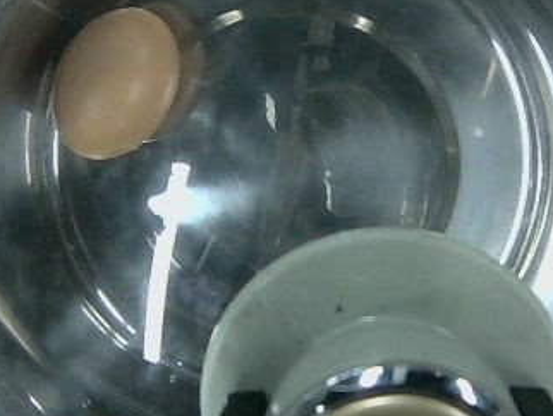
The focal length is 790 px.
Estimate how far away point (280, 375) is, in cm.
15.1
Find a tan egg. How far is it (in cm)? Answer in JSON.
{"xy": [117, 78], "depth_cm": 28.2}
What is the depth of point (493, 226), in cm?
29.1
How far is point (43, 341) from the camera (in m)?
0.27
